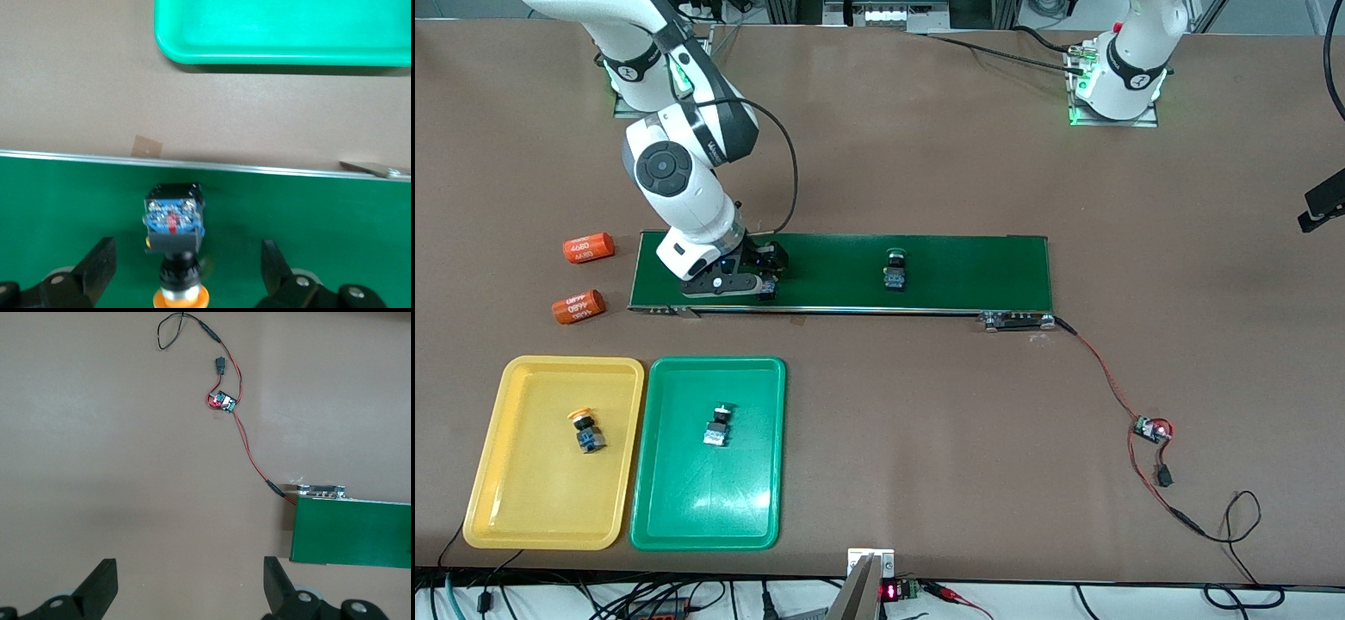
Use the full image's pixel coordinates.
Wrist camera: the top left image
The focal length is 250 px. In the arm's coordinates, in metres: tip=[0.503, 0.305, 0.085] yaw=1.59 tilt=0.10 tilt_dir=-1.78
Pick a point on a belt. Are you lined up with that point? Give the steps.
Belt: at (308, 218)
Where the gripper would land: (190, 245)
Gap right in the image: about 0.081 m
Gap up in the image: about 0.012 m
Image right, in the arm's axes = (cos(yaw), sin(yaw)) = (cos(1.59), sin(1.59)) = (-0.019, 1.000)
Image up, in the arm's axes = (-sin(yaw), cos(yaw)) = (-1.000, -0.019)
Move = gap right * image right + gap up * image up = 0.081 * (-0.019, 1.000) + 0.012 * (-1.000, -0.019) = (-0.014, 0.081) m
New position = tip + move = (0.503, 0.305) + (-0.014, 0.081) = (0.489, 0.386) m
Distance to move = sqrt((-0.014)^2 + 0.081^2) = 0.082 m
Lined up (within 0.02 m)? 0.082 >= 0.02, so no
